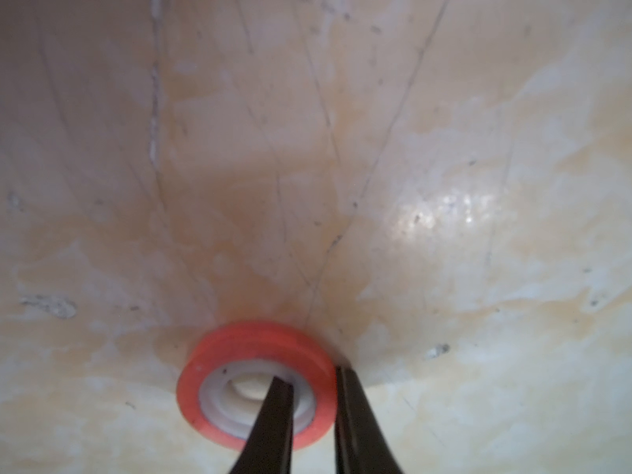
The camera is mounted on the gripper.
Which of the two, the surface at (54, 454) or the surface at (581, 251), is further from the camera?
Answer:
surface at (54, 454)
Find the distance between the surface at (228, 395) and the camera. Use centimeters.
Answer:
9.5
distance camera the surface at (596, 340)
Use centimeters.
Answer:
8.9
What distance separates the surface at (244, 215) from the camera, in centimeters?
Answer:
6.9
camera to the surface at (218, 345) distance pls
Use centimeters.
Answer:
8.1
